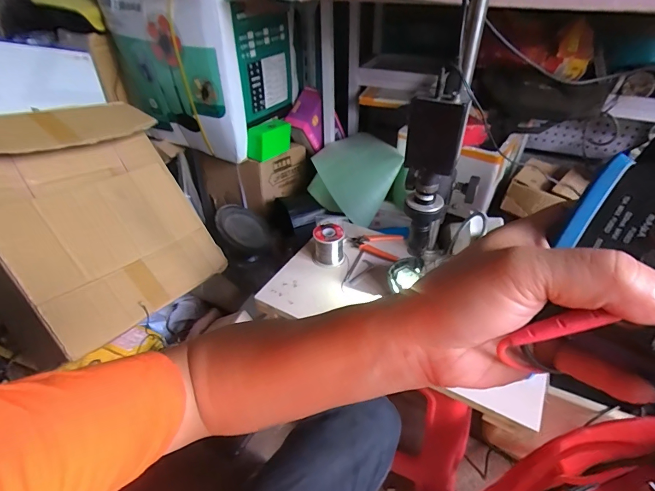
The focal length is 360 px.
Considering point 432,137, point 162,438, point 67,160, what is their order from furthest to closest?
point 67,160 > point 432,137 > point 162,438

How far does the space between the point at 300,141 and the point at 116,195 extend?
62.3cm

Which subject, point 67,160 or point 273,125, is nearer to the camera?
point 67,160

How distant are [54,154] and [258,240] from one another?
0.568 meters

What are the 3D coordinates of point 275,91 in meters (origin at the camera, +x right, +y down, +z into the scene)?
(-0.162, -0.477, 1.132)

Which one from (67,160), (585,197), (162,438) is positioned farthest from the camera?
(67,160)

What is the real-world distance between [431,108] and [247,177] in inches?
34.20

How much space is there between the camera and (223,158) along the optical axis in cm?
122.8

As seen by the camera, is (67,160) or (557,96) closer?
(67,160)

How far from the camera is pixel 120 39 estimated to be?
3.826 feet

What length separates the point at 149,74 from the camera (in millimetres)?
1138

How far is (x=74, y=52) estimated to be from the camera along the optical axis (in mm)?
1168

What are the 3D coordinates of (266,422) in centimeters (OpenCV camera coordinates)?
(-4.8, 14.0, 28.9)

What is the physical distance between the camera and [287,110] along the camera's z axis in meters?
1.245

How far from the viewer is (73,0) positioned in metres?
1.209

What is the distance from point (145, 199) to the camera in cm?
92.4

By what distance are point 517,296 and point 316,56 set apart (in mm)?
1215

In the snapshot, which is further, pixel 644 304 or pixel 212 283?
pixel 212 283

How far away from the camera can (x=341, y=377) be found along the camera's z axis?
22.2cm

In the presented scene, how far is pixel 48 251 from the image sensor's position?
2.420ft

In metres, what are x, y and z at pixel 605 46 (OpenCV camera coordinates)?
(0.793, -0.568, 1.042)

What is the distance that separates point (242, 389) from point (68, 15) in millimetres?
1530
